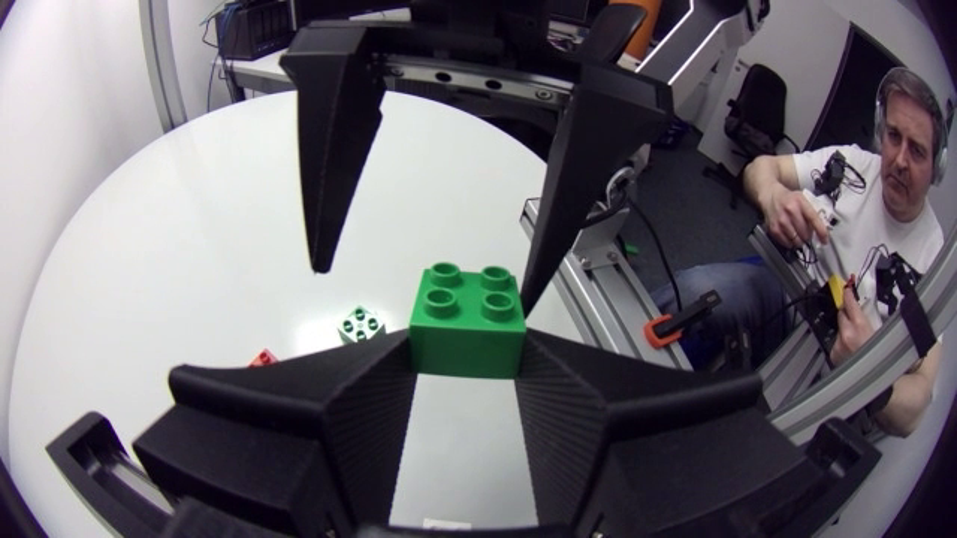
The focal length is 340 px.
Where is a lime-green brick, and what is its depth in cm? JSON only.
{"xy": [467, 326], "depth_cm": 9.2}
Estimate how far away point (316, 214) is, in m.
0.107
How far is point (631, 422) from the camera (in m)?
0.036
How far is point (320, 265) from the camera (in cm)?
11.4
